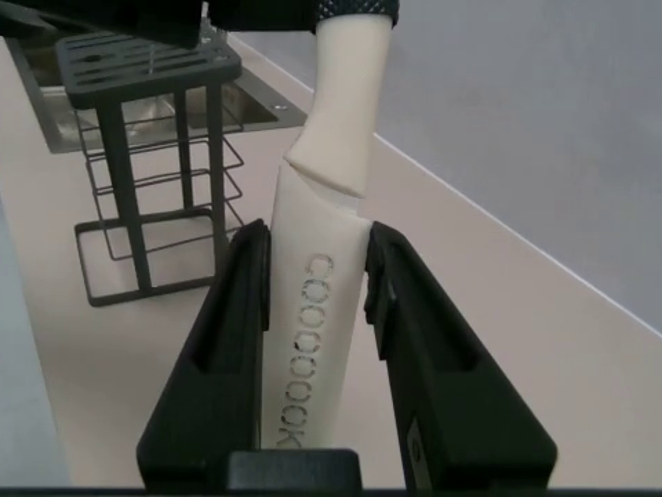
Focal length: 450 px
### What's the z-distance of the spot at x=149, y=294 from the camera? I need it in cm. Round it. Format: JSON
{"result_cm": 42}

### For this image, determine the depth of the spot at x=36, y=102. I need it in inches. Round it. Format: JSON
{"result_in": 25}

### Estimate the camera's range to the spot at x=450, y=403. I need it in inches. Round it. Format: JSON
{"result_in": 3}

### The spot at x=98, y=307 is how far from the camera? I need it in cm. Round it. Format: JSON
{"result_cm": 40}

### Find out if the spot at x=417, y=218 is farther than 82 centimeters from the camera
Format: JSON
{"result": false}

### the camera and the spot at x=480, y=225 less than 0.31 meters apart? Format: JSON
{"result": false}

